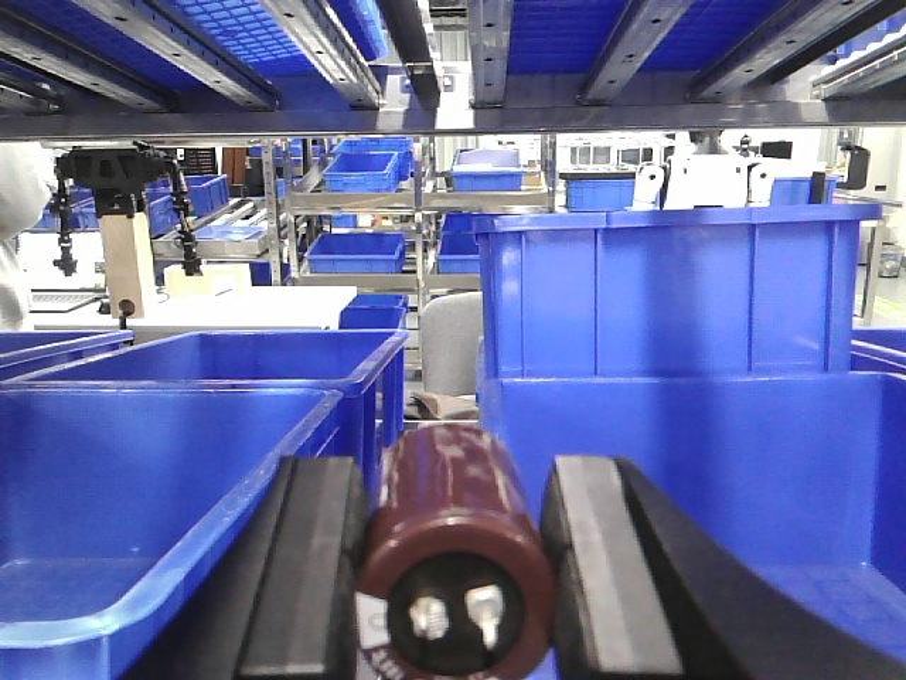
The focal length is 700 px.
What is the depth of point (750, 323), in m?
0.59
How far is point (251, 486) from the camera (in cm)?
37.0
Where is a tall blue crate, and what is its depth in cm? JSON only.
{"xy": [664, 282], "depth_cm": 59.5}
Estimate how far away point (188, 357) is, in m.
1.02
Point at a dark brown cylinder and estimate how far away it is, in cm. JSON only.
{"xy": [453, 537], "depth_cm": 9.3}
